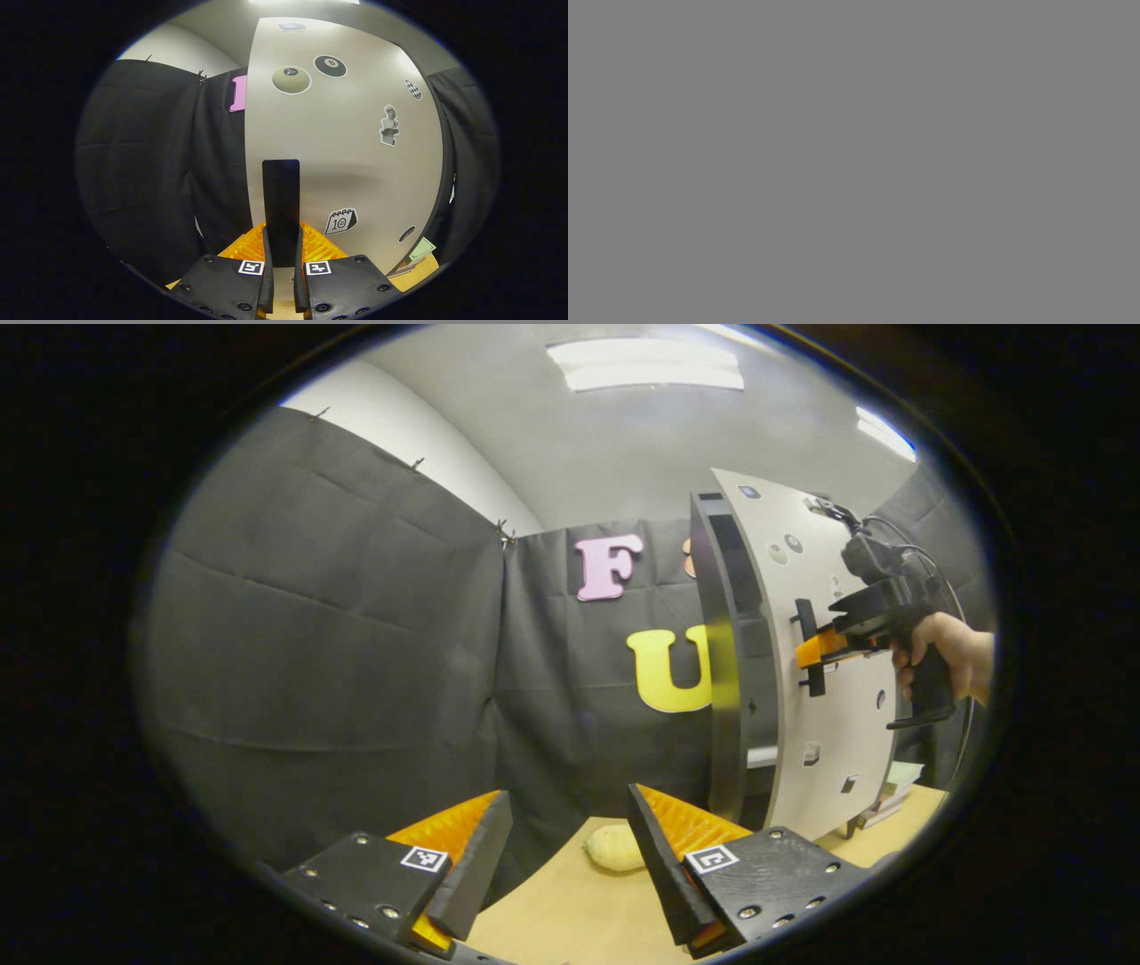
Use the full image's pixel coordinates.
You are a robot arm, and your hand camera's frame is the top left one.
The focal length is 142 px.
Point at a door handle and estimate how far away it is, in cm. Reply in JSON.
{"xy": [280, 209], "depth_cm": 11.9}
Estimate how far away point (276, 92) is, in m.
0.14
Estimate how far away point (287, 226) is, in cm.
12.0
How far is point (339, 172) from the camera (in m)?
0.15
